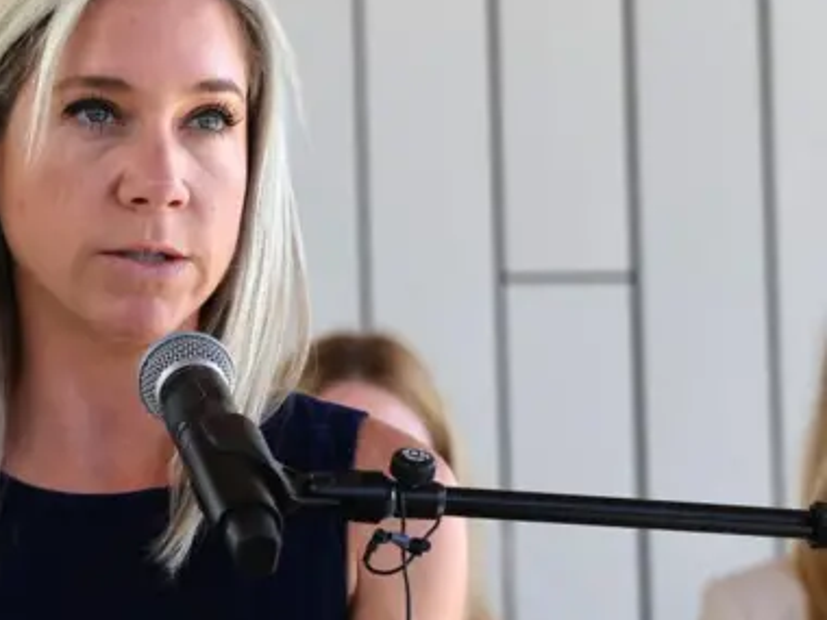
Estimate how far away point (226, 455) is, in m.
2.544
